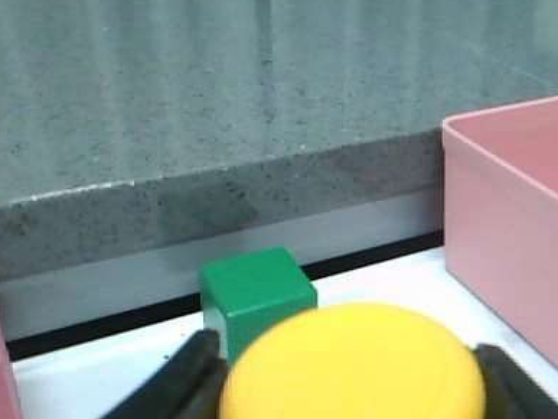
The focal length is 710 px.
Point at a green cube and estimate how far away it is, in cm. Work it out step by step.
Position in the image: (258, 288)
Edges: (205, 322), (294, 261)
Apparent size = sqrt((294 - 205)^2 + (322 - 261)^2) = 108 px
Actual size: about 5.6 cm
Depth = focal length * actual size / apparent size = 710 * 5.6 / 108 = 36.8 cm
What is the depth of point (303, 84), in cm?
48.1
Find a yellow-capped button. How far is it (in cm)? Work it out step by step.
Position in the image: (351, 411)
Edges: (221, 408), (483, 408)
Apparent size = 483 - 221 = 262 px
Actual size: about 3.7 cm
Depth = focal length * actual size / apparent size = 710 * 3.7 / 262 = 10.0 cm
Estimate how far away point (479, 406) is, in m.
0.101
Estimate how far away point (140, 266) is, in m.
0.383
